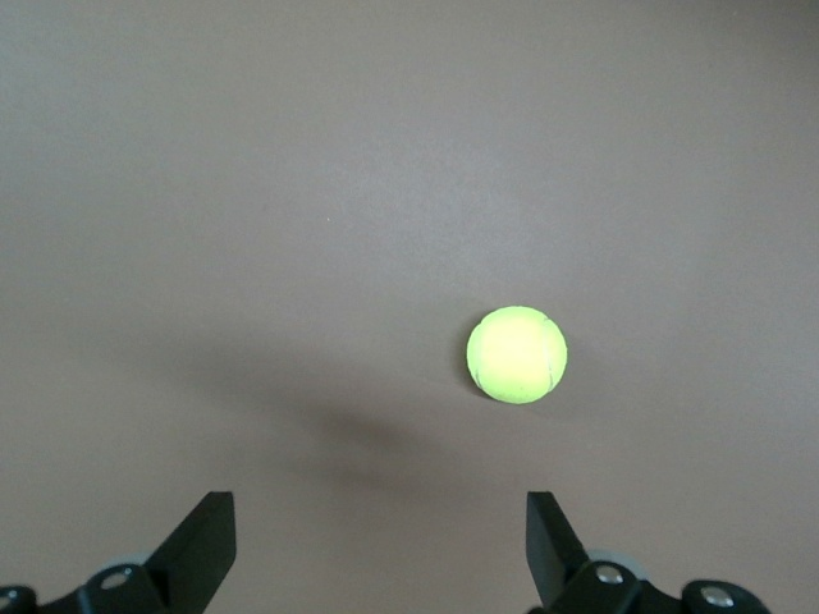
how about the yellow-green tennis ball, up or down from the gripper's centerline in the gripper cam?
Up.
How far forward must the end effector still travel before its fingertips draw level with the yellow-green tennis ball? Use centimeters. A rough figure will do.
16 cm.
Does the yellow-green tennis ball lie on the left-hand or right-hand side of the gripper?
Right.
